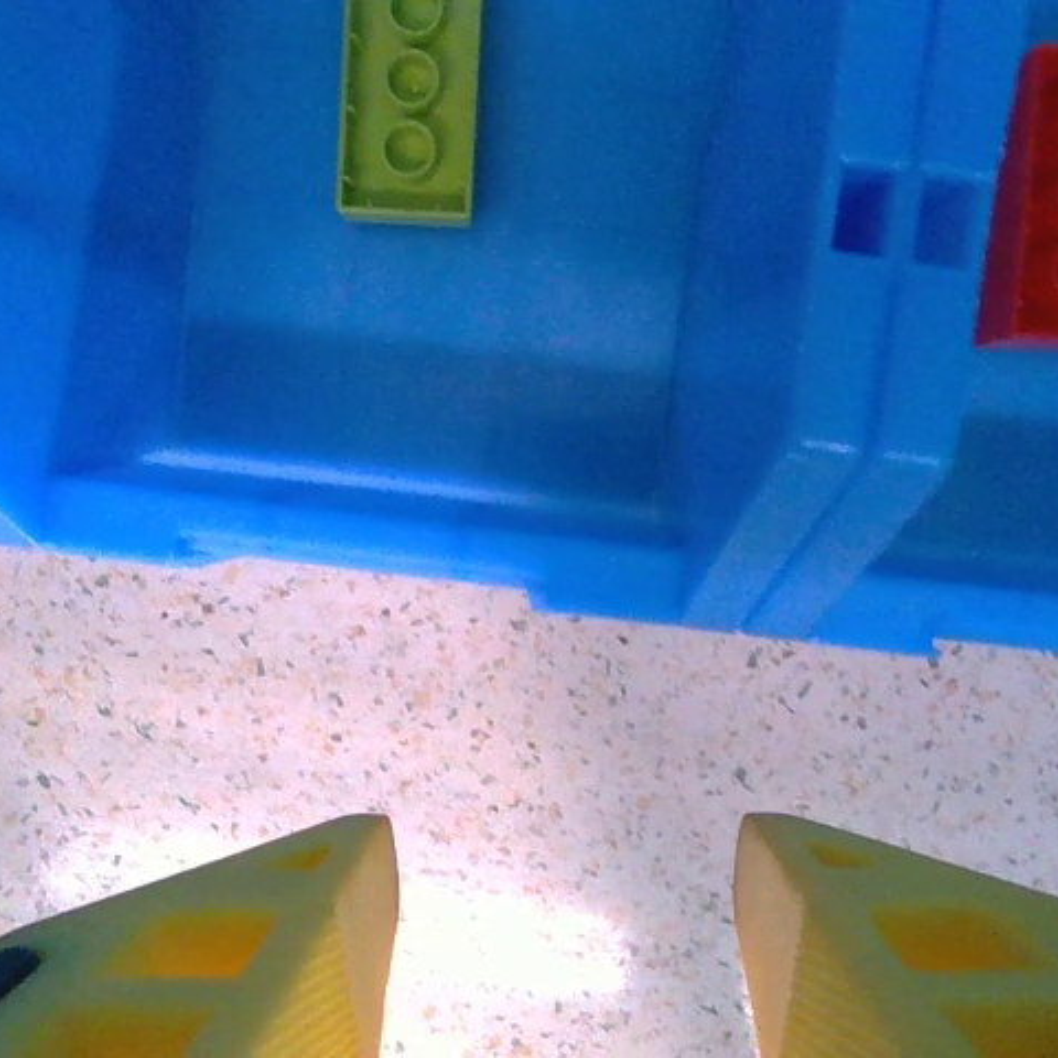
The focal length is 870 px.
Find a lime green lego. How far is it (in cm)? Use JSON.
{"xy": [408, 49], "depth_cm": 20.0}
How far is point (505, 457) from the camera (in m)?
0.219
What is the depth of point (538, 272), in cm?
21.4
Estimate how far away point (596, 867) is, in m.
0.234
